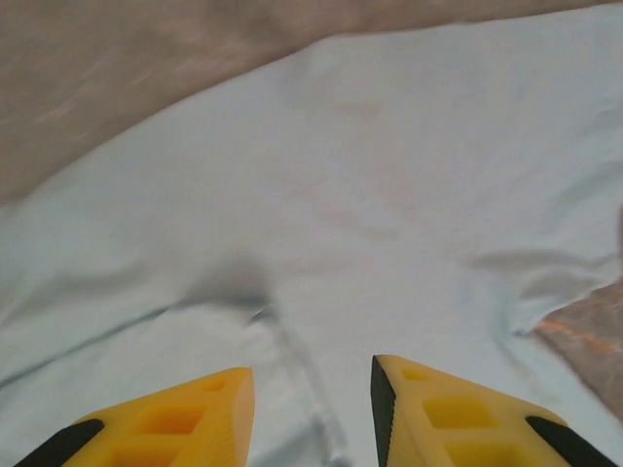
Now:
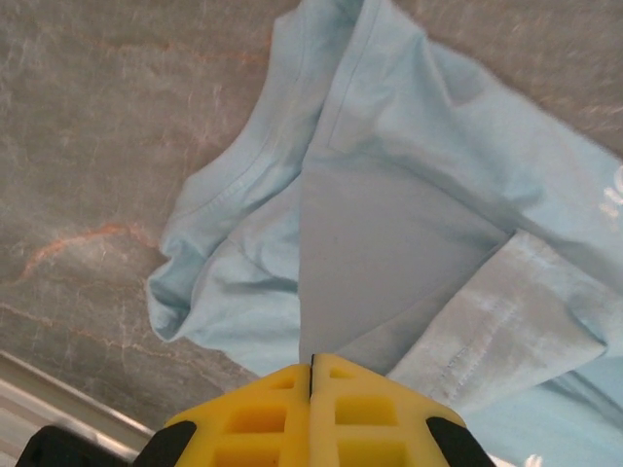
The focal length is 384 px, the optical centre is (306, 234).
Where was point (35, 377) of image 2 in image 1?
out of view
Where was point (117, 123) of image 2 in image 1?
out of view
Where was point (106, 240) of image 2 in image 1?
out of view
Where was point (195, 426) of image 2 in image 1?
on the gripper
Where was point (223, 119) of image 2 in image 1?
out of view
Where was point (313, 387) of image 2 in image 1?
on the gripper
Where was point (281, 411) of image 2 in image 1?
on the gripper
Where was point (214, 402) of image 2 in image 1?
on the gripper
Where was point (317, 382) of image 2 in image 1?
on the gripper
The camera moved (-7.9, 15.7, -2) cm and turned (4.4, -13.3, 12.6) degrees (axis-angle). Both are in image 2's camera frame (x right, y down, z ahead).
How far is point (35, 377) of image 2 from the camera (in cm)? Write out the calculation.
Same point in image 1: out of view, so can't triangulate
Depth: about 26.3 cm
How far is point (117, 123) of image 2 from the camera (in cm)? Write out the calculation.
Same point in image 1: out of view, so can't triangulate
Depth: about 24.1 cm
